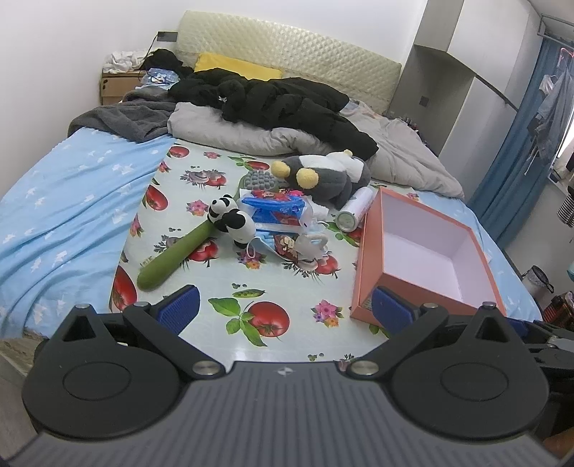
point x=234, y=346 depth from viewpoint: 0.37 m.
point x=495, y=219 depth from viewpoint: 2.00 m.
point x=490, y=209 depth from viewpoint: 2.11 m.
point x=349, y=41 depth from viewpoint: 1.81 m.
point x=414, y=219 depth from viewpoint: 0.68 m.
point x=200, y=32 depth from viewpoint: 1.62 m.
